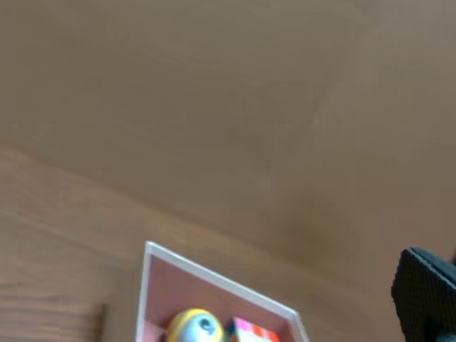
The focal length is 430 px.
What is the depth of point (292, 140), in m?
0.715
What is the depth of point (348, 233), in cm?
81.4
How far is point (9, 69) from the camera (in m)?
0.595
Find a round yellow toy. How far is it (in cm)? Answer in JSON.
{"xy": [196, 320], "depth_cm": 43.2}
